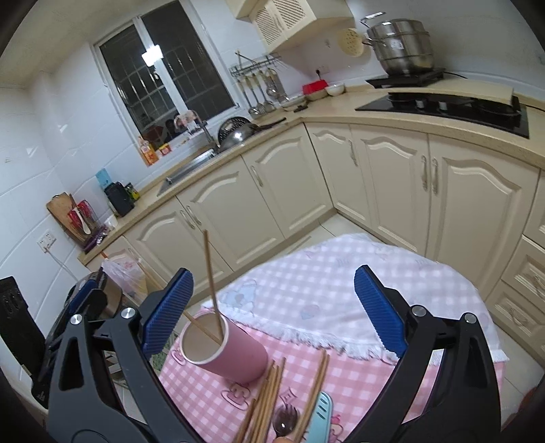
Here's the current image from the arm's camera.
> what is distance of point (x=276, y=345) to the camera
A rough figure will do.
Approximately 28 cm.
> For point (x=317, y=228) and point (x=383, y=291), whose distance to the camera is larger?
Point (x=317, y=228).
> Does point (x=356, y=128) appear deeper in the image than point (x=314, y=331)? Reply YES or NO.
YES.
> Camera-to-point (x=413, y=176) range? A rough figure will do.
Approximately 67 cm.
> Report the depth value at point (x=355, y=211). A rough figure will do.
Approximately 129 cm.
